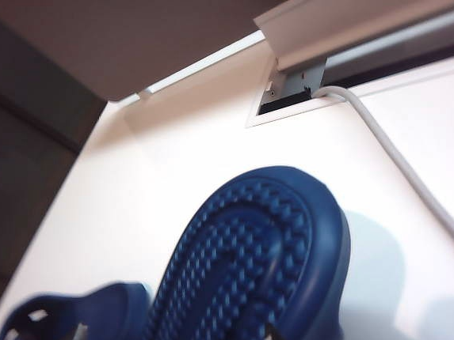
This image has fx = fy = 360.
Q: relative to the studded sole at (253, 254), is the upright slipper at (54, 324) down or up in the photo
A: down
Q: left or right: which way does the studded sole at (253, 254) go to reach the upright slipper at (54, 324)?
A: left
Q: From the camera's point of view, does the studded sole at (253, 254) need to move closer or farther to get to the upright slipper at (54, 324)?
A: farther
